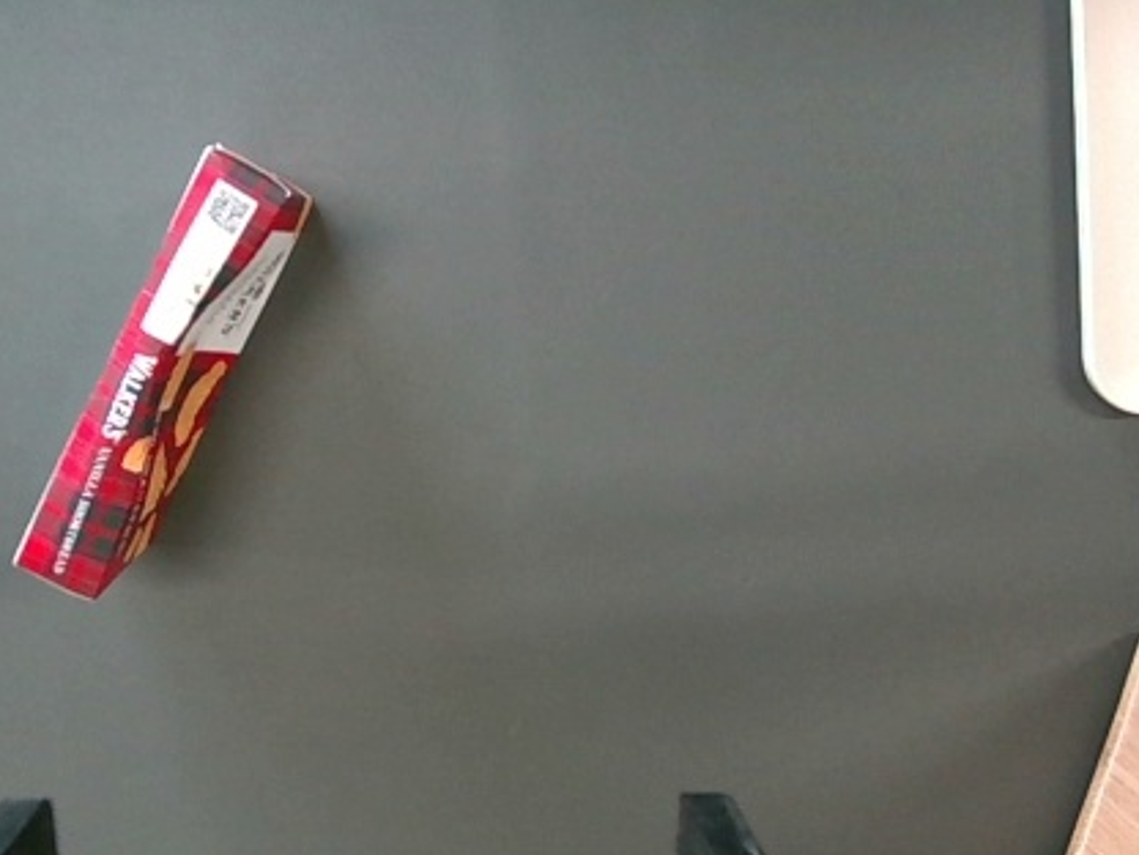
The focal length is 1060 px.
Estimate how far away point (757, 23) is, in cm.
53.8
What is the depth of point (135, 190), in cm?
54.7
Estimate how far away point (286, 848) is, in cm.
61.2
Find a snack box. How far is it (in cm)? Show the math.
Position in the image: (160, 363)
Edge pixels: (63, 590), (261, 171)
Span in the image = sqrt((261 - 63)^2 + (590 - 171)^2) = 463 px
True span: about 21.1 cm
Distance = focal length * true span / span in the image = 1060 * 21.1 / 463 = 48.3 cm
